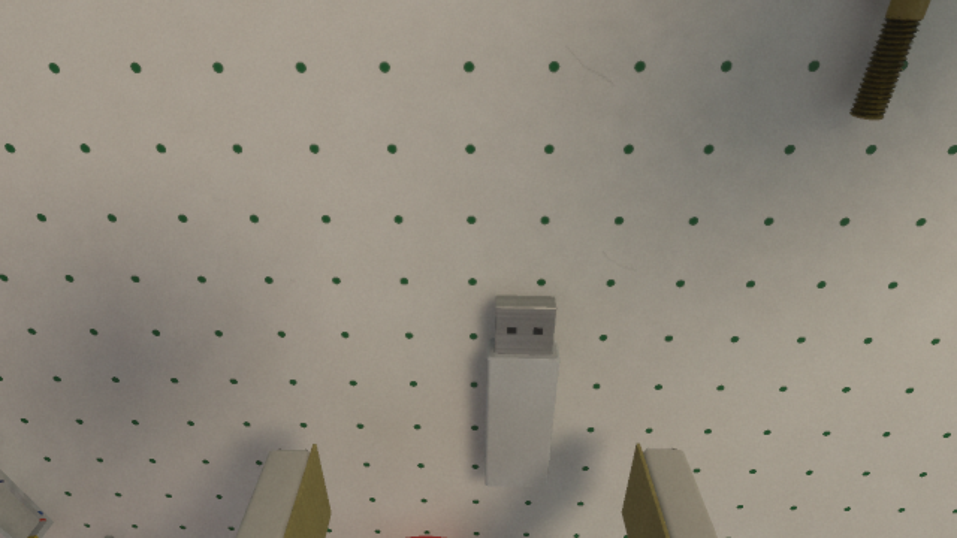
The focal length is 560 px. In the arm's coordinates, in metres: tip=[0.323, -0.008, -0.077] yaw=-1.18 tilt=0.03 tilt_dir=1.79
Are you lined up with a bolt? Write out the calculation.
Bolt: at (888, 57)
Where the gripper would land: (479, 410)
Offset right in the picture ≈ 0.062 m
Offset up in the picture ≈ 0.080 m
Picture right, in the arm's axes = (cos(yaw), sin(yaw)) = (cos(-1.18), sin(-1.18)) = (0.381, -0.925)
Picture up, in the arm's axes = (-sin(yaw), cos(yaw)) = (0.925, 0.381)
Move = offset right × picture right + offset up × picture up = 0.062 × (0.381, -0.925) + 0.080 × (0.925, 0.381) = (0.098, -0.027) m
Target = tip + move = (0.323, -0.008) + (0.098, -0.027) = (0.421, -0.035) m
Length of the move = √(0.098² + (-0.027)²) = 0.102 m
Lined up (within 0.02 m)? 0.102 ≥ 0.02, so no
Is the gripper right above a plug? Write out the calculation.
Plug: at (521, 392)
Where the gripper would land: (479, 410)
Offset right in the picture ≈ 0.009 m
Offset up in the picture ≈ 0.012 m
Picture right, in the arm's axes = (cos(yaw), sin(yaw)) = (cos(-1.18), sin(-1.18)) = (0.381, -0.925)
Picture up, in the arm's axes = (-sin(yaw), cos(yaw)) = (0.925, 0.381)
Move = offset right × picture right + offset up × picture up = 0.009 × (0.381, -0.925) + 0.012 × (0.925, 0.381) = (0.015, -0.004) m
Target = tip + move = (0.323, -0.008) + (0.015, -0.004) = (0.338, -0.012) m
Length of the move = √(0.015² + (-0.004)²) = 0.016 m
Lined up (within 0.02 m)? 0.016 < 0.02, so yes
